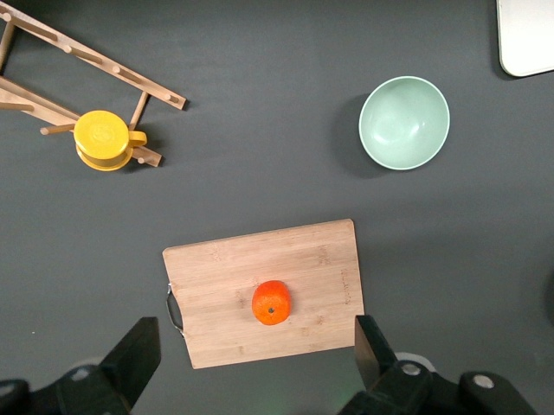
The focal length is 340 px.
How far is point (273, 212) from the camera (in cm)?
57.7
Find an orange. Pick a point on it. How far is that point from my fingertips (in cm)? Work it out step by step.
Where the fingertips would meet: at (258, 337), depth ~ 16.4 cm
Orange: at (272, 306), depth ~ 53.7 cm
Ahead = object depth - fingertip depth = 53.7 - 16.4 = 37.3 cm
Right of the fingertips ~ -0.1 cm
Down from the fingertips ~ 9.0 cm
Total distance = sqrt(ahead**2 + right**2 + down**2) = sqrt(37.3**2 + (-0.1)**2 + 9.0**2) = 38.4 cm
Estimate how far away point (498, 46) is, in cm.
52.2
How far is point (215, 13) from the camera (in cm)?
50.9
